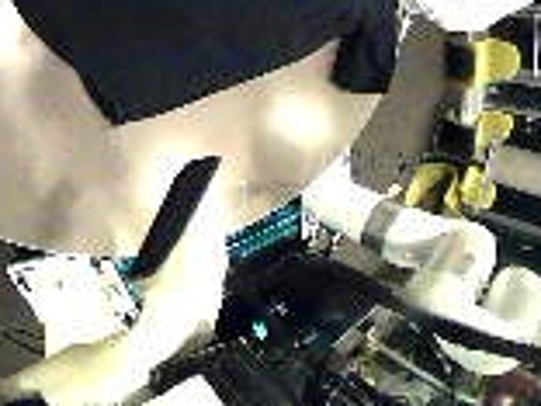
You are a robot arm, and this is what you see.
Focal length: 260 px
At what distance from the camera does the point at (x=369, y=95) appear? 0.409 meters
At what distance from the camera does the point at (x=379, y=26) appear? 0.330 meters
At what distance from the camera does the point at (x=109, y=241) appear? 0.254 meters
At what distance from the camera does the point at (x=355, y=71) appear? 0.331 meters
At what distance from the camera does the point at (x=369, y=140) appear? 1.794 meters
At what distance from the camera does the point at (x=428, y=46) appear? 1.894 meters
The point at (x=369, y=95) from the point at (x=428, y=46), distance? 2.269 meters
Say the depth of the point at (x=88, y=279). 0.312 meters
